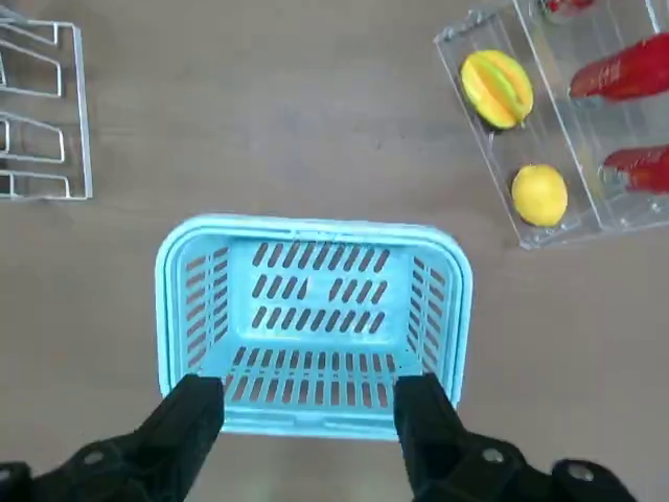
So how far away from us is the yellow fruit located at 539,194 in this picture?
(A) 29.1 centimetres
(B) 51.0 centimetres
B
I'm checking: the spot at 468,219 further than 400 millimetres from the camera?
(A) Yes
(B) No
A
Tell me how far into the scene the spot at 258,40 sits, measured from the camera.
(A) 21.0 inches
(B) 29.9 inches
A
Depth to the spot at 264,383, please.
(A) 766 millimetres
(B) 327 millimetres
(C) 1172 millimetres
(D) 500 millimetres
D
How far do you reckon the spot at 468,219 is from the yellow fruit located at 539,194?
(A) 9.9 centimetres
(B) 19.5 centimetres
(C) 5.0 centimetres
A
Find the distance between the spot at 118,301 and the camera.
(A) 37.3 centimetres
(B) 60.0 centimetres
B
